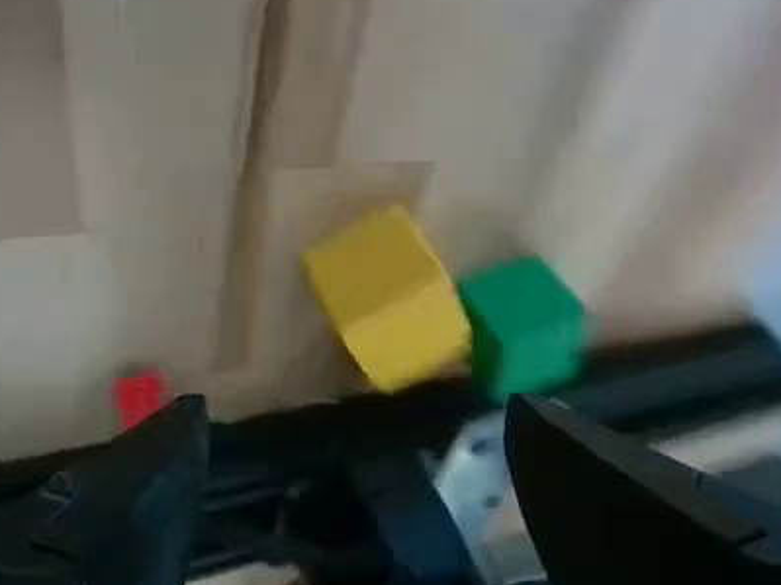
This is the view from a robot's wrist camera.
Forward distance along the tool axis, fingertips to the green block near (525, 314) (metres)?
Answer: roughly 0.089 metres
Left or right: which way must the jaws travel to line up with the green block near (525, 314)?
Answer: right
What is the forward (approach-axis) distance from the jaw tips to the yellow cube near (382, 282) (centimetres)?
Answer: roughly 6.7 centimetres
